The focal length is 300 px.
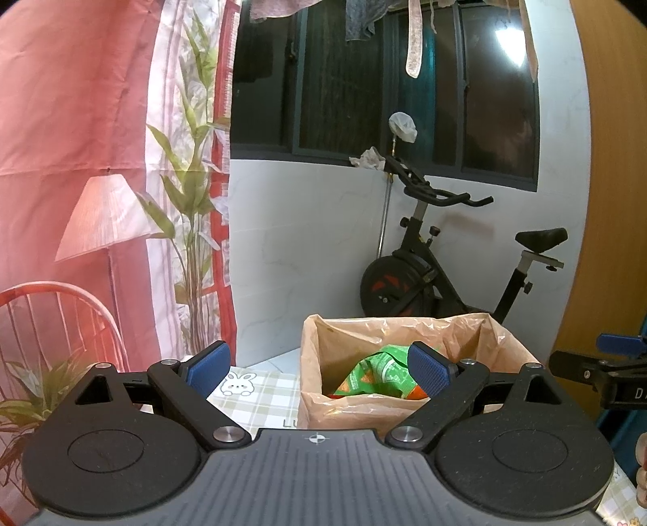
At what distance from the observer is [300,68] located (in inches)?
51.51

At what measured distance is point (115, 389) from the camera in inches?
2.81

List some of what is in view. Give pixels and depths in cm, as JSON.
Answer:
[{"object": "printed curtain", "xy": [101, 162], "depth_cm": 36.8}, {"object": "checked tablecloth", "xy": [259, 401], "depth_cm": 54.9}, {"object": "green bag", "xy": [376, 372], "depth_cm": 33.2}]

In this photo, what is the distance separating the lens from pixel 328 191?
4.945 feet

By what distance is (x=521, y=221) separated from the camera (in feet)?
4.01

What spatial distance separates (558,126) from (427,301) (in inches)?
44.49

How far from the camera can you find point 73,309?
34.5 cm

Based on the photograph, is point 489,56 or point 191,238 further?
point 489,56

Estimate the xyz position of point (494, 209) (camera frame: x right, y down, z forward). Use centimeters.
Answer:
(89.5, -32.6, 132.4)

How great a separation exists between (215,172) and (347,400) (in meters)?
0.70

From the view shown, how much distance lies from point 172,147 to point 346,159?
123.9 cm

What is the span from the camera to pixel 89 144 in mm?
332

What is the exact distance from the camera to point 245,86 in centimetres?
122.7

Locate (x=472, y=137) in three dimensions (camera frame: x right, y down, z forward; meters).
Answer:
(0.885, -0.777, 1.446)

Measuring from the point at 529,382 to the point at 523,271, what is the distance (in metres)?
1.25

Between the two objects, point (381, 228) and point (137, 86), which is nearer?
point (137, 86)

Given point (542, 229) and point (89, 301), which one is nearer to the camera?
point (89, 301)

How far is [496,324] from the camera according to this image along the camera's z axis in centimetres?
41.1
